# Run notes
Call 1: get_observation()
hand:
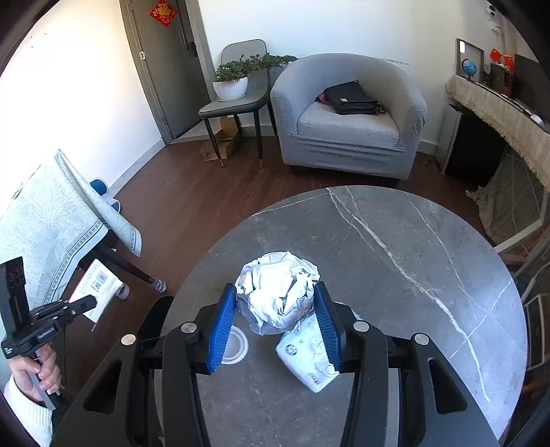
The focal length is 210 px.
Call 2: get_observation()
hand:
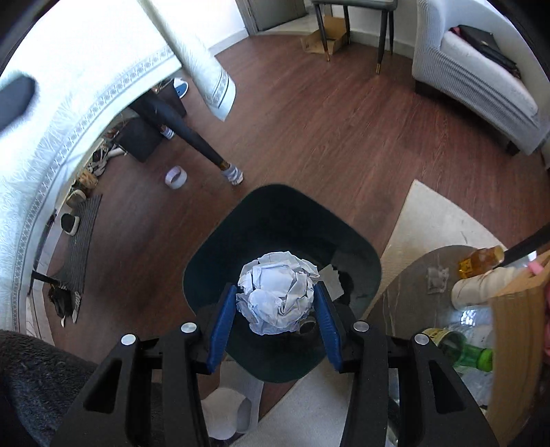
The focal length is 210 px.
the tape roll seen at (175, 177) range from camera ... 28.2 inches
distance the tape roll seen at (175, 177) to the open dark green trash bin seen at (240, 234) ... 21.1 inches
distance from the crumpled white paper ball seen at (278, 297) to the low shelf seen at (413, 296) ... 13.5 inches
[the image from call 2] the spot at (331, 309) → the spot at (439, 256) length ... 15.6 inches
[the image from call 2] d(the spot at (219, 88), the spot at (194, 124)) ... 26.4 inches
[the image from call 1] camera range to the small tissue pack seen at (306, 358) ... 6.0 inches
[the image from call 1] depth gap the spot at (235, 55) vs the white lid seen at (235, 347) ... 34.0 inches
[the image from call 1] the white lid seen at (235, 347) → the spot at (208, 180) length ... 50.5 inches
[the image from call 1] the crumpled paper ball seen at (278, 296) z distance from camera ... 4.6 inches
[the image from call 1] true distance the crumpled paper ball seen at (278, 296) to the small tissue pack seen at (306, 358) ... 3.1 inches
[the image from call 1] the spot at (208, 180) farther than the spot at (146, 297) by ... 20.0 inches
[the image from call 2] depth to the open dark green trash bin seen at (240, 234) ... 13.4 inches
